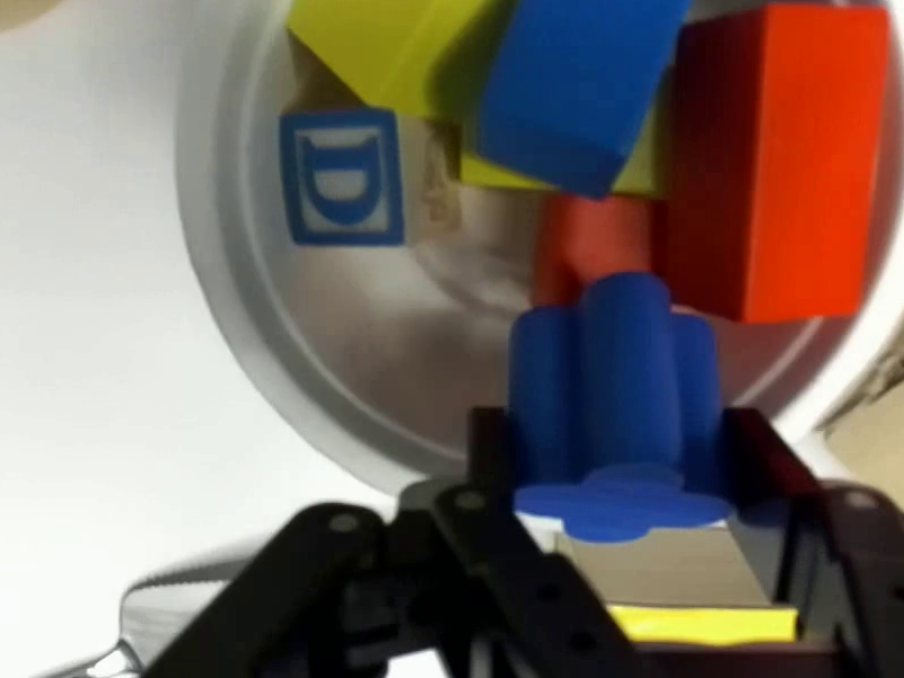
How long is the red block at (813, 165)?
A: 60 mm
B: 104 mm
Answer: A
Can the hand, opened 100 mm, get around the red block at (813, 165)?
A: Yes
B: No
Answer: A
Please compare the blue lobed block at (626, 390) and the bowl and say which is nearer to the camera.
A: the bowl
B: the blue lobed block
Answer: B
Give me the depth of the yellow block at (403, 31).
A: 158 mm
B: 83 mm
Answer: A
